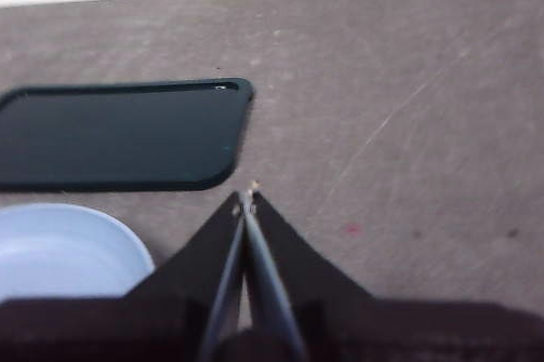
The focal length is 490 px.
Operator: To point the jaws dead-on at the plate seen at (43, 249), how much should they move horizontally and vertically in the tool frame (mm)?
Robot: The in-plane displacement from the gripper axis to the plate seen at (43, 249) amounts to 132 mm left and 128 mm down.
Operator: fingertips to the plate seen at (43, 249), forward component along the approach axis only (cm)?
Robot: Along the gripper's pointing direction, the plate seen at (43, 249) lies ahead of the fingertips by 16.0 cm.
